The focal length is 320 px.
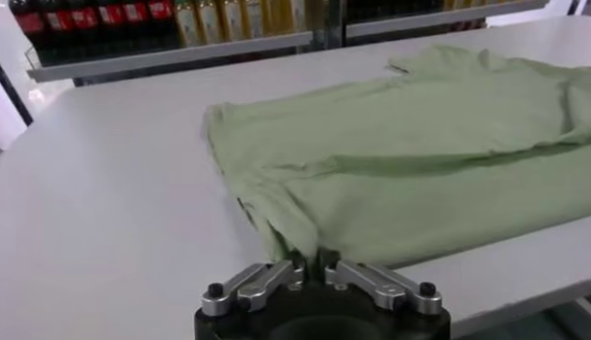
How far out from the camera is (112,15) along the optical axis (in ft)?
3.055

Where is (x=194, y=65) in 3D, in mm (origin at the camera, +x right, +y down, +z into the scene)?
(-385, -396, 1219)

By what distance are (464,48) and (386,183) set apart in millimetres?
501

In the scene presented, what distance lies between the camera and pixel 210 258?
0.858ft

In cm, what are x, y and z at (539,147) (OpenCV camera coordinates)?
(26.4, -2.5, 34.8)

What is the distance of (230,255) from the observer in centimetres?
26.3

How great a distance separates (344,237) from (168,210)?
173mm

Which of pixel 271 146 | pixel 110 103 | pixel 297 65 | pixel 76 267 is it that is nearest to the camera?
pixel 76 267

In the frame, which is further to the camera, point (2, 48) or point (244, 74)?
point (2, 48)

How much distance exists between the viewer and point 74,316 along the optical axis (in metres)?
0.225

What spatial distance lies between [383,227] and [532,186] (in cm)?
15.3

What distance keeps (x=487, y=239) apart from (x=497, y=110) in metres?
0.243

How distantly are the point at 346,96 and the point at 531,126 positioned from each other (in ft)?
0.767

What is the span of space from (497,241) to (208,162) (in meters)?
0.299

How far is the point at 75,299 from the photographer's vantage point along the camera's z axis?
0.236 meters

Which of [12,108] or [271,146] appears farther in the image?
[12,108]

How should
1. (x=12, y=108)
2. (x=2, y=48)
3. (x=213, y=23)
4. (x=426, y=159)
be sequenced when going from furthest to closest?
(x=12, y=108), (x=2, y=48), (x=213, y=23), (x=426, y=159)

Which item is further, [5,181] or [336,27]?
[336,27]

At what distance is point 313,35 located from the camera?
3.582 feet

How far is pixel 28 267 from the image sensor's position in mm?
263

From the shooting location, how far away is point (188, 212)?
30.8 cm

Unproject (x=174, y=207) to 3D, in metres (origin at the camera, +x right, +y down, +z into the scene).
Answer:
(-0.121, 0.037, 0.315)

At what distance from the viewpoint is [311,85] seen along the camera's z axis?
21.32 inches
